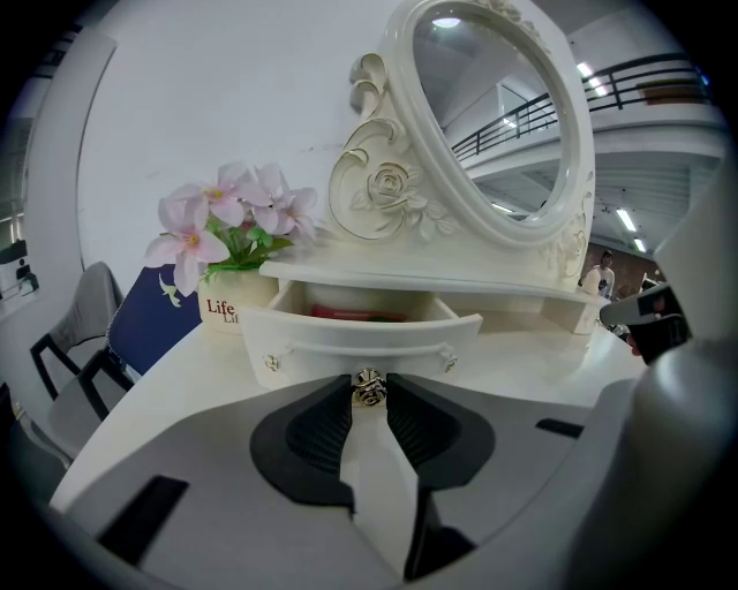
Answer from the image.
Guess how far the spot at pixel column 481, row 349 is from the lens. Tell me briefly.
Somewhere near 0.199 meters.
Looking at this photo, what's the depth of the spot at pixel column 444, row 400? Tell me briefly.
The spot at pixel column 444, row 400 sits about 0.067 meters away.
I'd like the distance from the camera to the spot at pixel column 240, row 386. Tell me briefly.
I'd estimate 0.120 meters.
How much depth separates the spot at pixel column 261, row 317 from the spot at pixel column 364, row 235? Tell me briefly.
About 0.148 meters.
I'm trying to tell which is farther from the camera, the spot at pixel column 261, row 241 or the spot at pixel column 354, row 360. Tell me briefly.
The spot at pixel column 261, row 241.
